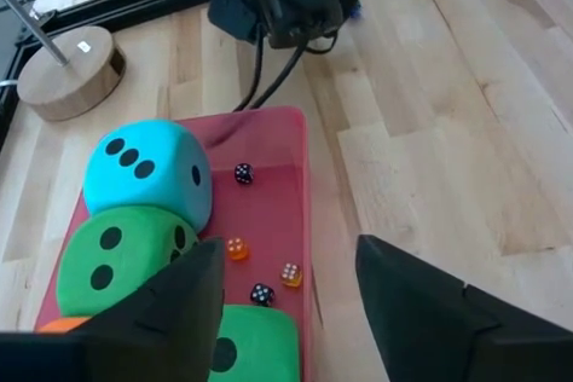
(1) how far up or down should you move the gripper, in its own frame, to line up on the orange die located at 293,272? (Unit: mm)
Solution: Approximately 110 millimetres down.
(2) Given the gripper's current pointing direction, how far ahead of the fingertips is the green die located at 128,242? (Unit: mm)
Solution: 134 millimetres in the pointing direction.
(3) Could you estimate how far the orange die located at 293,272 is from the camera? (Unit: mm)
Solution: Roughly 295 millimetres from the viewpoint.
(4) Along the approach vector, what's the offset from the TCP to the teal die located at 148,167? (Unit: mm)
Solution: Around 179 millimetres to go.
(5) what's the side-to-side gap from the fingers to the green die located at 128,242
(Unit: mm)
Solution: 96 millimetres to the left, roughly.
